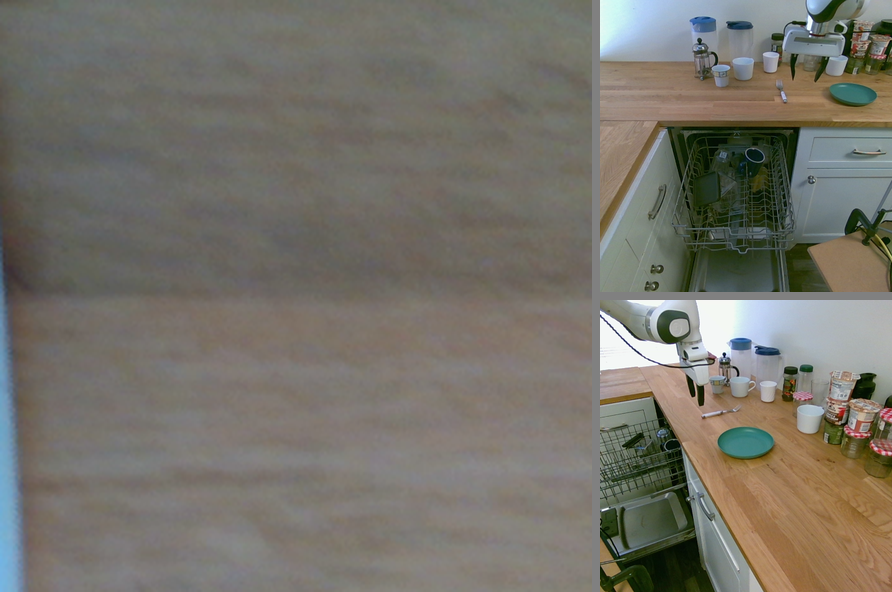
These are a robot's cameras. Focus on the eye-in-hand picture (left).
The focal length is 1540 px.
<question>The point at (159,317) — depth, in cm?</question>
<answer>26.2 centimetres, roughly.</answer>
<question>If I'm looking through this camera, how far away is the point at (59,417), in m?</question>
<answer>It's roughly 0.258 metres from the lens.</answer>
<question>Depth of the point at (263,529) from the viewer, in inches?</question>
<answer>Looks like 10.1 inches.</answer>
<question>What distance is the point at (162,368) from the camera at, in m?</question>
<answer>About 0.261 metres.</answer>
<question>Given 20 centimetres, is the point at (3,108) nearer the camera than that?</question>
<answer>Nope.</answer>
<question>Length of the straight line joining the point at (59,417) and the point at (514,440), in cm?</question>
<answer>Close to 7.5 centimetres.</answer>
